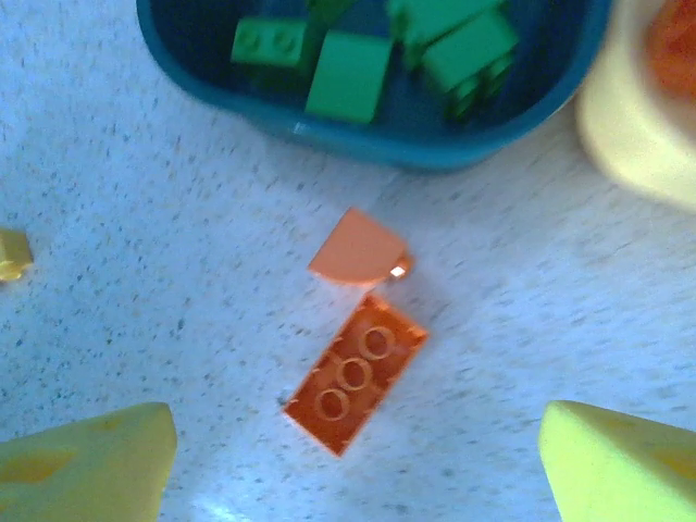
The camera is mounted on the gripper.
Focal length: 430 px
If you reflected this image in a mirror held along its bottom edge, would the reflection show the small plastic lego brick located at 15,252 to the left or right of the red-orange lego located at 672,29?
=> Left.
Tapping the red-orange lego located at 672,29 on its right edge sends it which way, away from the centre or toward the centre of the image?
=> Toward the centre.
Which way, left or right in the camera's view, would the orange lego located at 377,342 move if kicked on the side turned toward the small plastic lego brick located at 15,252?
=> Right.
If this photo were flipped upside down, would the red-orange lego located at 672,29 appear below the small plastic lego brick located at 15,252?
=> Yes.
